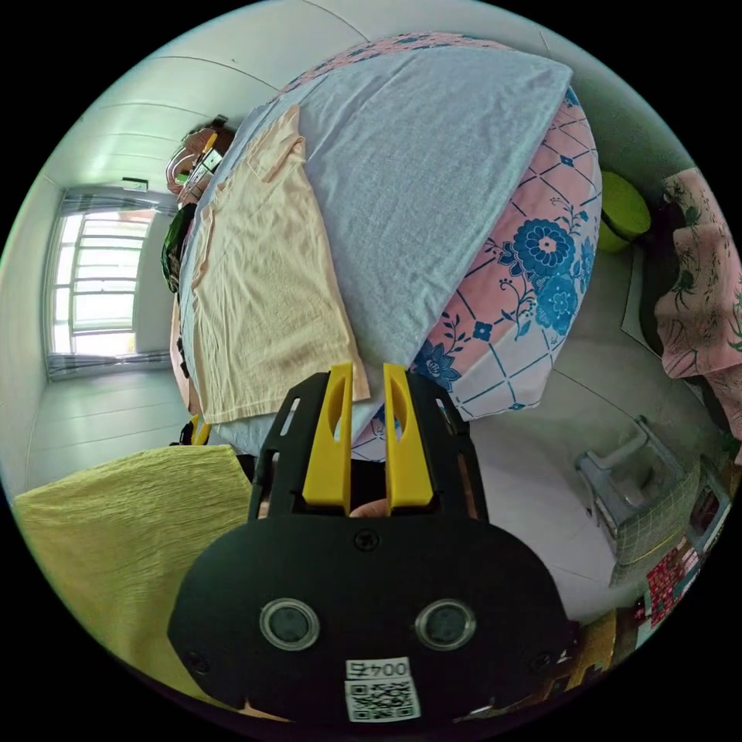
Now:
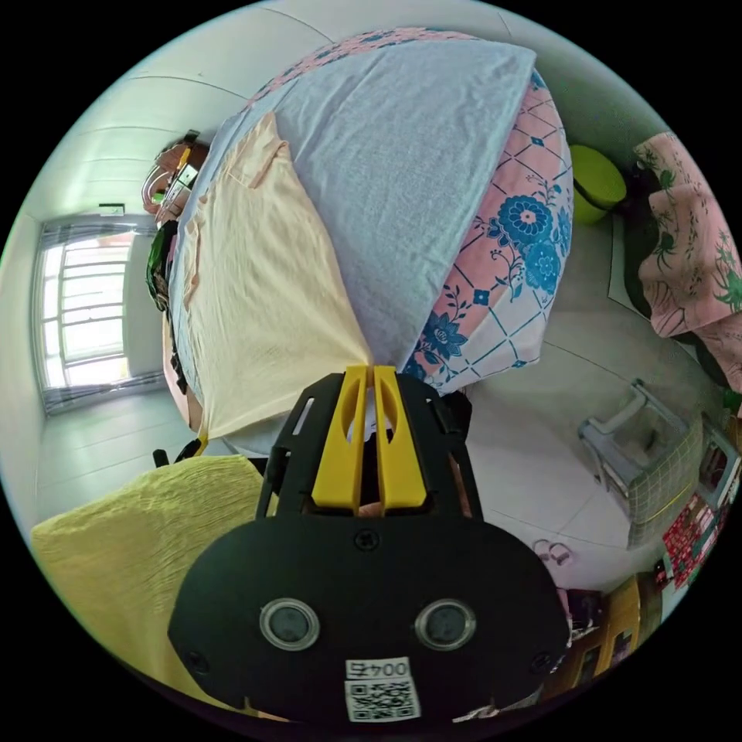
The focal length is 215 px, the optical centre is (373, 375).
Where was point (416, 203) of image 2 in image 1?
[424, 217]
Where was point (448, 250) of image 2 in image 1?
[452, 273]
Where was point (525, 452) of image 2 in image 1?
[518, 478]
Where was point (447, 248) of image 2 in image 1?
[451, 271]
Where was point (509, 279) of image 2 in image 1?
[517, 314]
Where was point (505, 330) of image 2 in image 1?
[504, 370]
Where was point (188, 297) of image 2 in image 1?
[196, 282]
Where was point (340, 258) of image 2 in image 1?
[338, 269]
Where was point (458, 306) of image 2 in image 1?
[456, 338]
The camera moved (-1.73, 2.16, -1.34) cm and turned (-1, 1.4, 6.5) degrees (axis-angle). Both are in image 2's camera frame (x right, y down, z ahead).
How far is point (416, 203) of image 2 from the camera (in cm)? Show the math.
In image 1: (424, 217)
Lens distortion: too large to triangulate
Depth by eye ≈ 17.3 cm
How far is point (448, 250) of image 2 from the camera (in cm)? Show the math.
In image 1: (452, 273)
Lens distortion: too large to triangulate
Depth by eye ≈ 16.4 cm
